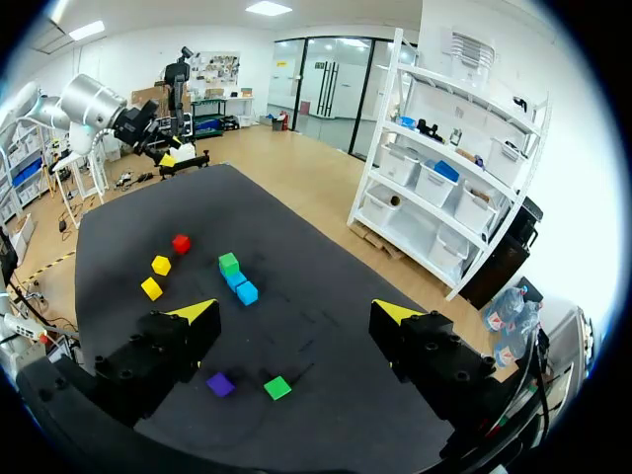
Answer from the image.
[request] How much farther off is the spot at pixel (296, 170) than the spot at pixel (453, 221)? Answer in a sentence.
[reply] Depth difference is 1.47m.
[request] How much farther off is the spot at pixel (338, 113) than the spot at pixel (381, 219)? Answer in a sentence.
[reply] Depth difference is 1.65m.
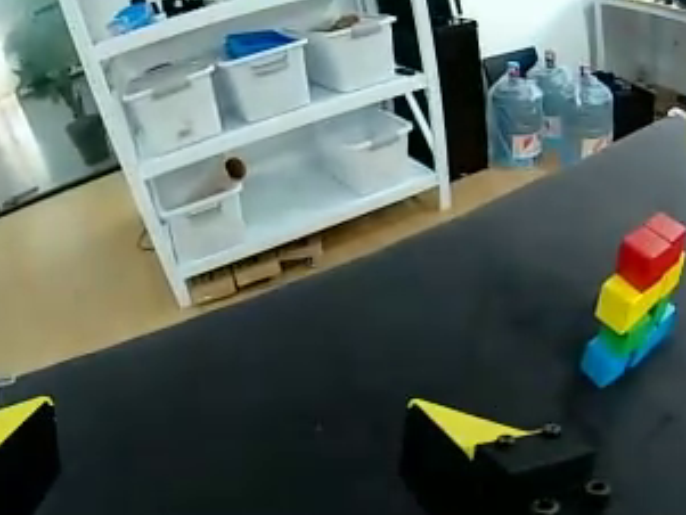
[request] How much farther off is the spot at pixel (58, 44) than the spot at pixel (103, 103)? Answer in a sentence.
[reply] Depth difference is 1.12m.
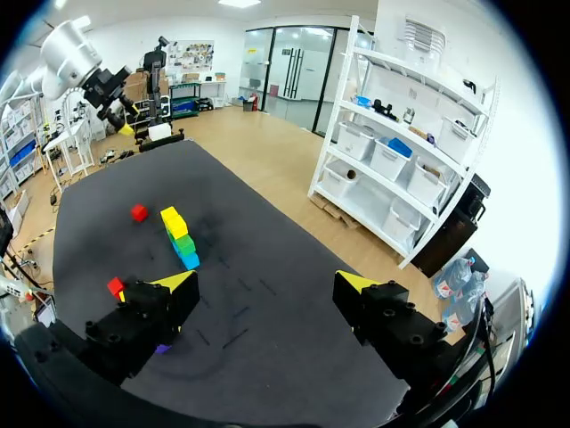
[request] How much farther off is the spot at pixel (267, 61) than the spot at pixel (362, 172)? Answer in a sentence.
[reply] Depth difference is 1.60m.
